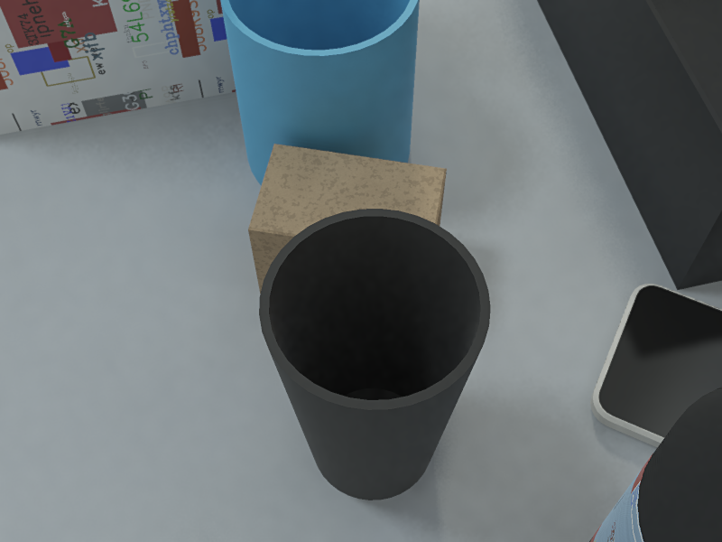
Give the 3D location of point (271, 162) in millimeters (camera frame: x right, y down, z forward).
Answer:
(-37, -45, 386)

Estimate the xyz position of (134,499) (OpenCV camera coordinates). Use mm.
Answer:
(-89, 90, 365)

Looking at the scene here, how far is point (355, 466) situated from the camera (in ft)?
1.056

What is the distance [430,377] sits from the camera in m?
0.353

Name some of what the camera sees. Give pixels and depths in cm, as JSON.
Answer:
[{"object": "cup", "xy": [374, 341], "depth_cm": 35.8}]

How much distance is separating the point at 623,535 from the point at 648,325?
0.504 ft

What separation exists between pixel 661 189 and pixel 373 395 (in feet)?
0.513

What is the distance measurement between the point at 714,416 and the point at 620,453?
0.537 ft

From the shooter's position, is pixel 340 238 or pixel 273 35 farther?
pixel 273 35

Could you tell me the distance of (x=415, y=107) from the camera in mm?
472

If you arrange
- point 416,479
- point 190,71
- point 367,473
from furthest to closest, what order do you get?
point 190,71 → point 416,479 → point 367,473

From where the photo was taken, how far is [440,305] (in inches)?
12.56

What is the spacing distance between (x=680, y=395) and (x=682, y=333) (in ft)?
0.095

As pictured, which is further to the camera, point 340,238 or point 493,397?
point 493,397

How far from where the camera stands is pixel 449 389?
27.2cm

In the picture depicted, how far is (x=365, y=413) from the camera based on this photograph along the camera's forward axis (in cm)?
26.7

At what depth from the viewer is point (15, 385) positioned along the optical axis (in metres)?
0.392

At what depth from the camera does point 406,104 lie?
0.407 meters
